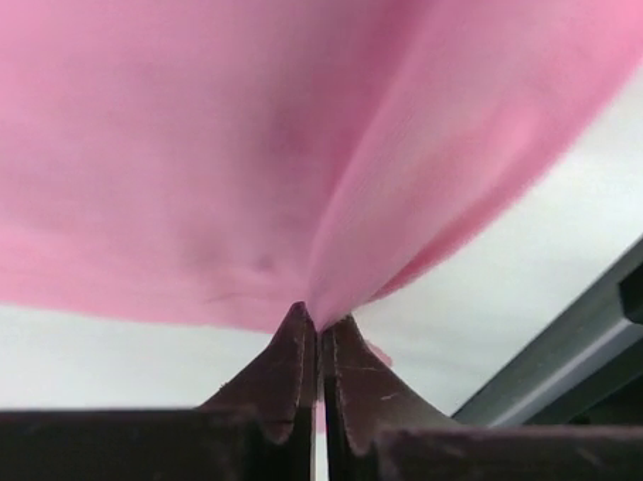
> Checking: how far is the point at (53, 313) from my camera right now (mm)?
211
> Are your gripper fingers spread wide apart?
No, the fingertips are close together.
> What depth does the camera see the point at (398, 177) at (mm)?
126
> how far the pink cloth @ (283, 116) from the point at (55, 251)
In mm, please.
99
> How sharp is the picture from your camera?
Quite blurry and soft.
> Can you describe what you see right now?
A pink cloth is gathered at the tips of dark gripper fingers above a white surface, with a dark bar-like object at the right.
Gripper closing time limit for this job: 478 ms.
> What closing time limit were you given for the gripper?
The gripper closing time limit is 478 ms.
